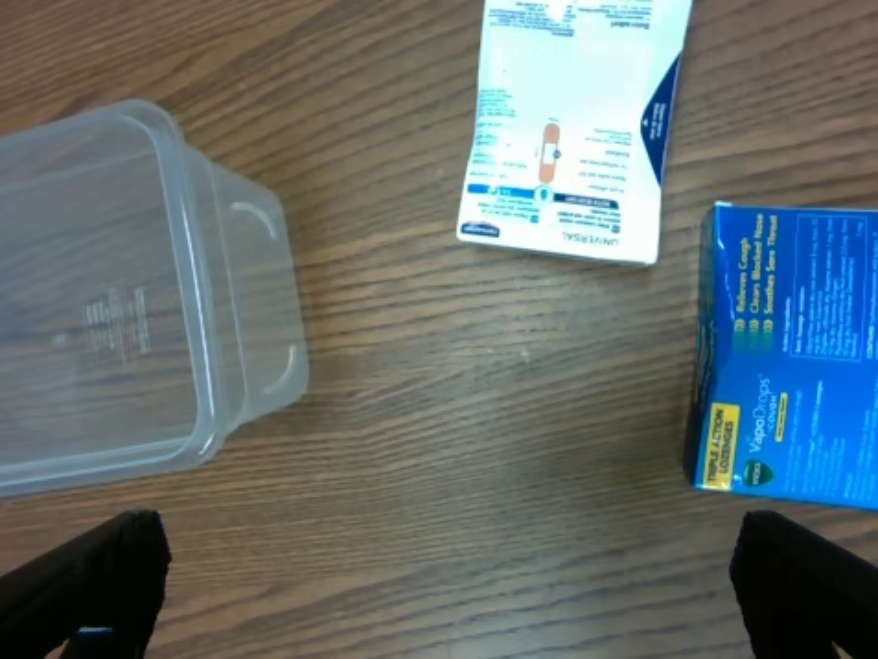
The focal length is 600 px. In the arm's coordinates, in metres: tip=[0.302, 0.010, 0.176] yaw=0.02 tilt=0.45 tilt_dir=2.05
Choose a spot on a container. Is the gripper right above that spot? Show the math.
Container: pixel (81, 253)
Spot straight below the gripper: (529, 390)
Offset right in the picture ≈ -0.251 m
Offset up in the picture ≈ 0.068 m
Picture right, in the arm's axes = (cos(yaw), sin(yaw)) = (cos(0.02), sin(0.02)) = (1.000, 0.020)
Picture up, in the arm's axes = (-sin(yaw), cos(yaw)) = (-0.020, 1.000)
Move = offset right × picture right + offset up × picture up = -0.251 × (1.000, 0.020) + 0.068 × (-0.020, 1.000) = (-0.252, 0.063) m
Target = tip + move = (0.302, 0.010) + (-0.252, 0.063) = (0.050, 0.073) m
Distance to move = √((-0.252)² + 0.063²) = 0.260 m
Lined up (within 0.02 m)? 0.260 ≥ 0.02, so no
